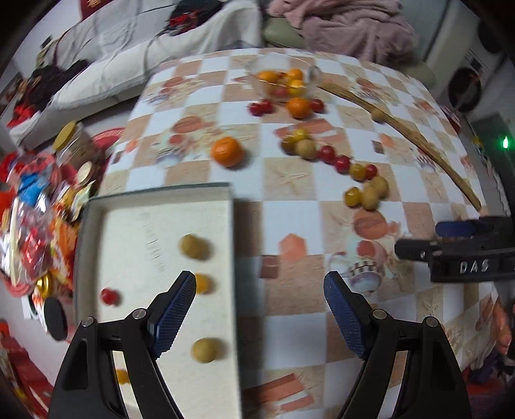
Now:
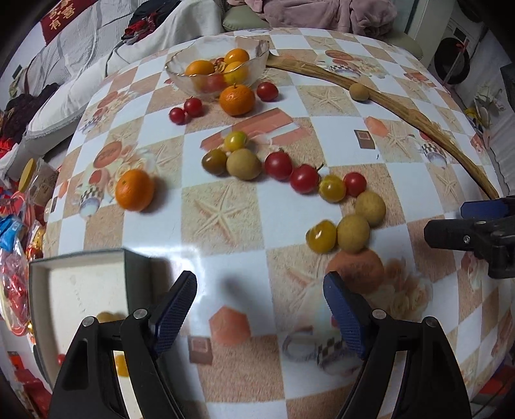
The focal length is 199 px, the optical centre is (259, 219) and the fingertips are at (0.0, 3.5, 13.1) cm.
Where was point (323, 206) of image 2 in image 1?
[352, 182]
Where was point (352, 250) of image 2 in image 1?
[369, 209]
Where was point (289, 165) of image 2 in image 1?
[333, 154]
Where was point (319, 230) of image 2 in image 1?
[351, 192]
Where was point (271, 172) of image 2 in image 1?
[322, 157]
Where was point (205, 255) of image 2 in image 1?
[280, 199]
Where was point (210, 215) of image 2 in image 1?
[283, 176]
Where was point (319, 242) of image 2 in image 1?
[350, 199]
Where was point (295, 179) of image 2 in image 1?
[337, 163]
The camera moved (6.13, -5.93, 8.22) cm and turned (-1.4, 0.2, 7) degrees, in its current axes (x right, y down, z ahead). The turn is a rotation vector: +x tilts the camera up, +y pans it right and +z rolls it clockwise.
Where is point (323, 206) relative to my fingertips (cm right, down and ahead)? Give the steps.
Same point in image 1: (352, 182)
Lens distortion: too large to triangulate
Depth by eye ≈ 15.6 cm
Right of the camera ≈ 5.3 cm
Down from the camera ≈ -1.1 cm
From the fingertips = (right, down, depth) − fingertips = (5.3, -1.1, 15.6) − (0.0, 3.5, 13.1) = (5.3, -4.6, 2.5) cm
Between the fingers? no
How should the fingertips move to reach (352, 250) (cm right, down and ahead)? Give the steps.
Same point in image 1: (369, 209)
Lens distortion: too large to triangulate
Depth by eye ≈ 12.9 cm
Right of the camera ≈ 6.6 cm
Down from the camera ≈ 2.2 cm
From the fingertips = (right, down, depth) − fingertips = (6.6, 2.2, 12.9) − (0.0, 3.5, 13.1) = (6.6, -1.3, -0.2) cm
Between the fingers? no
